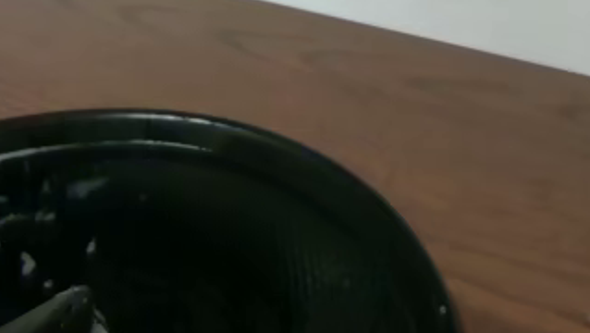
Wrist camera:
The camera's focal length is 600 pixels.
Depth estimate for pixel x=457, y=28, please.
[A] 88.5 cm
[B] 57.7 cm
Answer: [B]
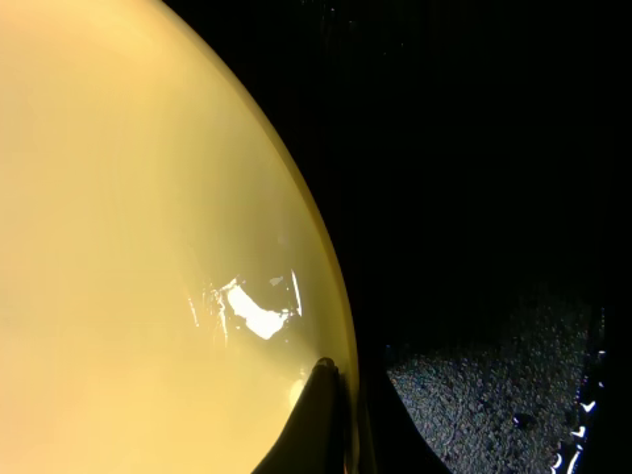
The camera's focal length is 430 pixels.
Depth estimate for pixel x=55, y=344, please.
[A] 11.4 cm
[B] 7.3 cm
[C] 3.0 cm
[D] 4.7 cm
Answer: [A]
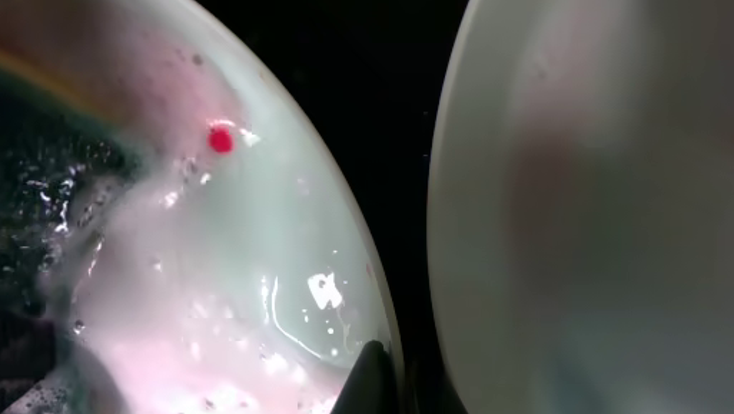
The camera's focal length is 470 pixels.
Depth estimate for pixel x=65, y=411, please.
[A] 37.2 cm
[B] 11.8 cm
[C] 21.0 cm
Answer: [B]
